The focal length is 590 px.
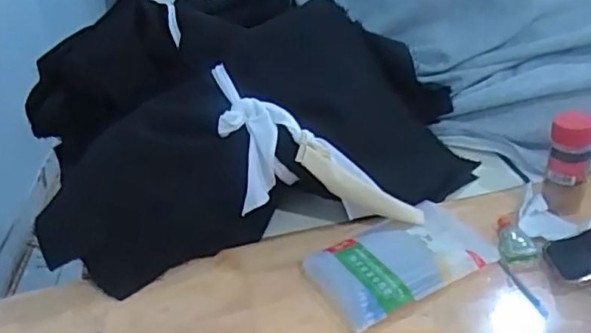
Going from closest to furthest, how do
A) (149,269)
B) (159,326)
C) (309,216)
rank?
(159,326) → (149,269) → (309,216)

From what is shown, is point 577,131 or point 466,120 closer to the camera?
point 577,131

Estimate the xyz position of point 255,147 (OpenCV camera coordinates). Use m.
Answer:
(-0.043, -0.020, 0.627)

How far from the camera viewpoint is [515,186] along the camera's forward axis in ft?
2.319

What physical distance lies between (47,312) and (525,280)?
0.483m

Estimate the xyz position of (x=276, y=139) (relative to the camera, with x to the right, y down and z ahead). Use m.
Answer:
(-0.020, -0.029, 0.641)

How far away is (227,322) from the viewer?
1.844ft

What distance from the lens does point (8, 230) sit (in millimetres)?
1998

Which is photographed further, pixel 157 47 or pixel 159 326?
pixel 157 47

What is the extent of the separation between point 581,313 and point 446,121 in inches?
12.59

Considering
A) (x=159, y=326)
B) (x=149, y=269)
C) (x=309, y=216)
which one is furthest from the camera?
(x=309, y=216)

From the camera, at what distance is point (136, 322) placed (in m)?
0.572

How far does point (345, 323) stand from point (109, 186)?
290mm

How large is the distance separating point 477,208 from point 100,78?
1.732 ft

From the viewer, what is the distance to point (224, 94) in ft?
2.200

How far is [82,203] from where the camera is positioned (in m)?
0.625

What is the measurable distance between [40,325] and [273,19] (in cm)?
46.0

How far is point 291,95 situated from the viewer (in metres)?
0.735

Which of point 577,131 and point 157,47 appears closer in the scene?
point 577,131

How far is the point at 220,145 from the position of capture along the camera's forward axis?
638 mm

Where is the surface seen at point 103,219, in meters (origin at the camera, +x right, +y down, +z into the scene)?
(-0.206, 0.056, 0.619)

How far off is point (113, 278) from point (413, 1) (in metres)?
0.587

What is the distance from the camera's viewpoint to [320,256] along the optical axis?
601 mm
